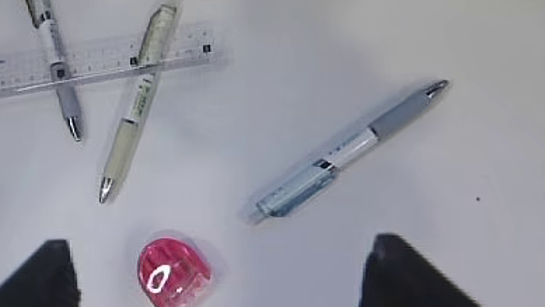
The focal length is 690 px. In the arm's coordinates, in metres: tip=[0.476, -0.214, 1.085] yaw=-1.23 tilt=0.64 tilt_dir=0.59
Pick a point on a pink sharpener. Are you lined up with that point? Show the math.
Pink sharpener: pixel (178, 276)
Where the gripper would land if lowered straight down: (297, 244)
Offset right in the picture ≈ -0.069 m
Offset up in the picture ≈ -0.017 m
Picture right, in the arm's axes = (cos(yaw), sin(yaw)) = (cos(-1.23), sin(-1.23)) = (0.334, -0.942)
Picture up, in the arm's axes = (-sin(yaw), cos(yaw)) = (0.942, 0.334)
Move = offset right × picture right + offset up × picture up = -0.069 × (0.334, -0.942) + (-0.017) × (0.942, 0.334) = (-0.039, 0.059) m
Goal = tip + move = (0.476, -0.214) + (-0.039, 0.059) = (0.437, -0.155) m
Distance to move = √((-0.039)² + 0.059²) = 0.071 m
Lined up (within 0.02 m)? 0.071 ≥ 0.02, so no
